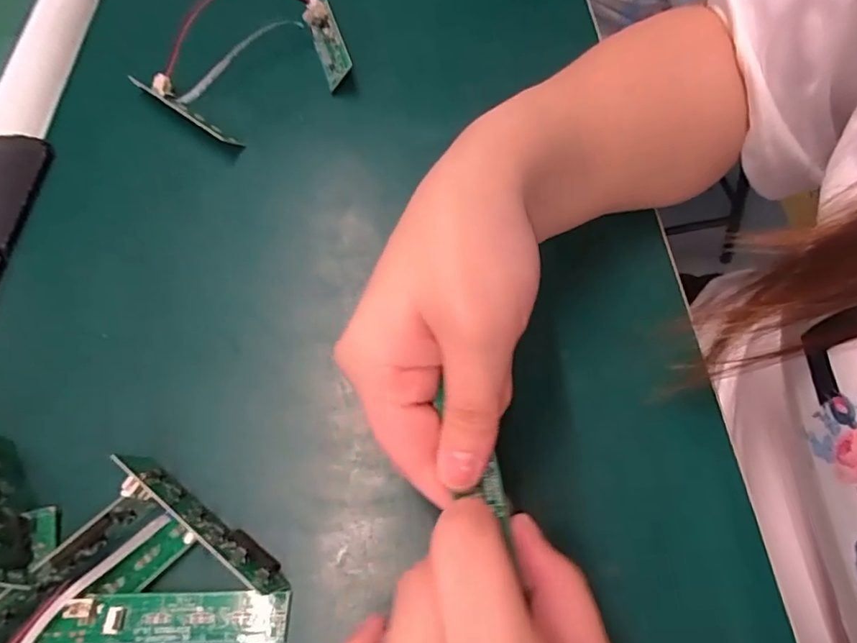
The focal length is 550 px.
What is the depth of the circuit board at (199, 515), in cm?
21.5
